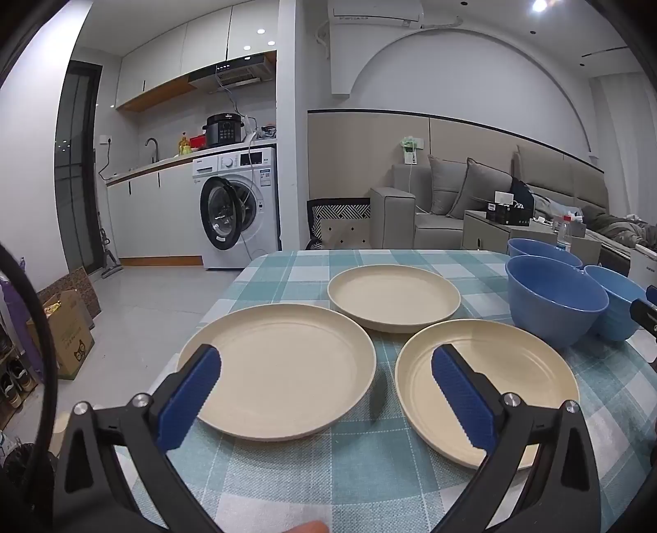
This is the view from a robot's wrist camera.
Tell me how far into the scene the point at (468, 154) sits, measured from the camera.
The z-distance from the camera to the point at (468, 154) is 1.8 metres.

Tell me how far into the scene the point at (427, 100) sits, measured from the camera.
The z-distance from the camera to the point at (427, 100) is 1.7 metres.

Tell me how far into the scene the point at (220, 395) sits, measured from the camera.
The z-distance from the camera to the point at (220, 395) is 0.2 metres.

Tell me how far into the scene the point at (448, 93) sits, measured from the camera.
The z-distance from the camera to the point at (448, 93) is 1.6 metres.

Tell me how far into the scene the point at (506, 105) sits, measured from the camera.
The z-distance from the camera to the point at (506, 105) is 1.6 metres.

